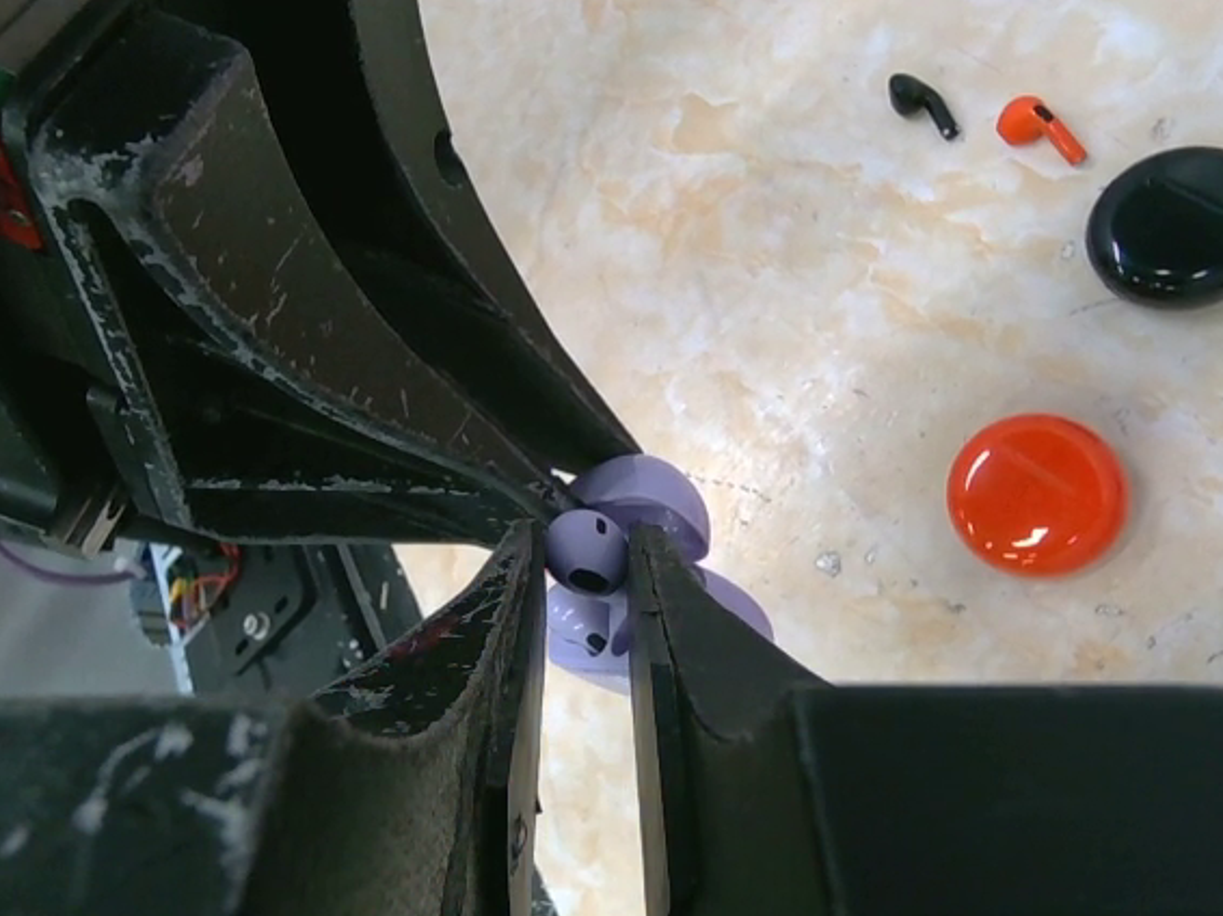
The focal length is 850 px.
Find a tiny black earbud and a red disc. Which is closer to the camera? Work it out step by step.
Tiny black earbud: at (923, 104), depth: about 31.3 cm
Red disc: at (1036, 493), depth: about 24.4 cm
Compare the depths: 24.4 < 31.3
Closer to the camera: red disc
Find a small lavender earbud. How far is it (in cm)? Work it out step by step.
Position in the image: (588, 545)
Opposite edges: (585, 508), (585, 593)
Apparent size = 593 - 508 = 85 px
Actual size: about 1.4 cm
Distance = focal length * actual size / apparent size = 850 * 1.4 / 85 = 14.0 cm
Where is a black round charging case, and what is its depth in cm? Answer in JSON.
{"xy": [1185, 225], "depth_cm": 24.2}
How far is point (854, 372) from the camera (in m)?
0.31
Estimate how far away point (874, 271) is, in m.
0.31
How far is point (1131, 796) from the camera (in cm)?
3.1
